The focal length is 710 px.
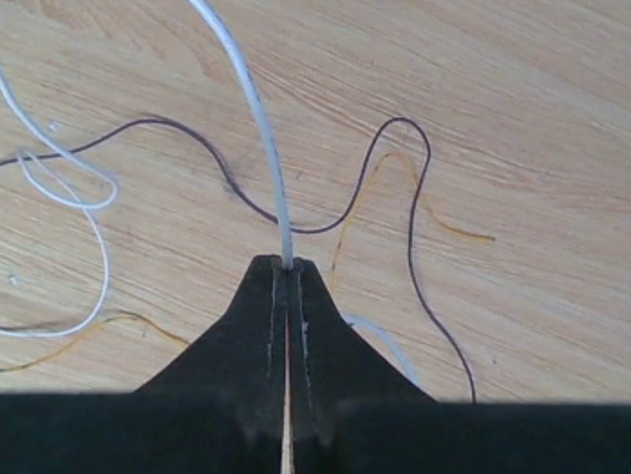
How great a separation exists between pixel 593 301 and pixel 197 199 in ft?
0.83

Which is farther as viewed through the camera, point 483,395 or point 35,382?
point 483,395

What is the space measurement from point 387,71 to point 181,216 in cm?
15.0

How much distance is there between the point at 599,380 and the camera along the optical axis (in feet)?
1.47

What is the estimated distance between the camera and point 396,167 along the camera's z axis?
422 mm

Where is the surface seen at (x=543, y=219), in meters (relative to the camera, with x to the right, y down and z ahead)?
(0.142, -0.011, 0.444)

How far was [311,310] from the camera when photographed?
11.0 cm

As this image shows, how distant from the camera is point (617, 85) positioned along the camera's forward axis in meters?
0.46

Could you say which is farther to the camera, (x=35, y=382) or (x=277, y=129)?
(x=277, y=129)

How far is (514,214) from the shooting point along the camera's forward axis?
0.44 meters

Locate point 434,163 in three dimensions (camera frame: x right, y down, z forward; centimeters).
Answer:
(7.2, -4.5, 42.8)

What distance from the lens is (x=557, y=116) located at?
0.45 metres

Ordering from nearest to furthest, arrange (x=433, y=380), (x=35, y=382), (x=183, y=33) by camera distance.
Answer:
(x=35, y=382)
(x=183, y=33)
(x=433, y=380)

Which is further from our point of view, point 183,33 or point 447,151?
point 447,151

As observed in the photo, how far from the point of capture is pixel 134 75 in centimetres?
38.7

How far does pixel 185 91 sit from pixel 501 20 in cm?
20.6

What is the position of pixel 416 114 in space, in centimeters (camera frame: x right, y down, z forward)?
(6.1, -7.4, 42.7)

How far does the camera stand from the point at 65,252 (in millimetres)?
375

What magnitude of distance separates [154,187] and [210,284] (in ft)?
0.20

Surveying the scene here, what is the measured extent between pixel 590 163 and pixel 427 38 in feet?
0.44

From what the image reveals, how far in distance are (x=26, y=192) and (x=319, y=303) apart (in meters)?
0.30

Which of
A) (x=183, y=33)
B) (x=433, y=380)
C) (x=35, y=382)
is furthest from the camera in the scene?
(x=433, y=380)

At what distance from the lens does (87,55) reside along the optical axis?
1.251 feet
